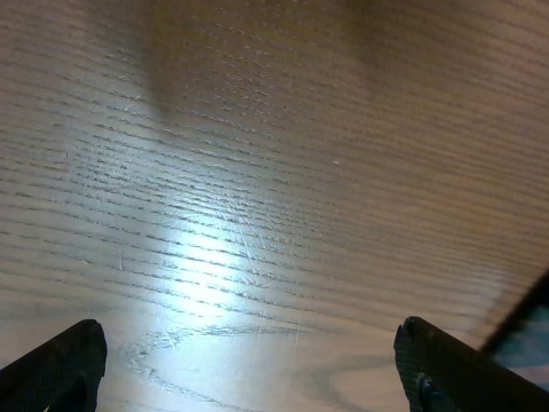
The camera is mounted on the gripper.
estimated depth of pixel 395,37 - 147mm
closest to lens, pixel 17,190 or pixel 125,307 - pixel 17,190
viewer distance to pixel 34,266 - 166mm
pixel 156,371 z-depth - 206mm
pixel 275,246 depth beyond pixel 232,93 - 35mm
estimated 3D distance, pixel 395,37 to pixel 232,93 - 67mm
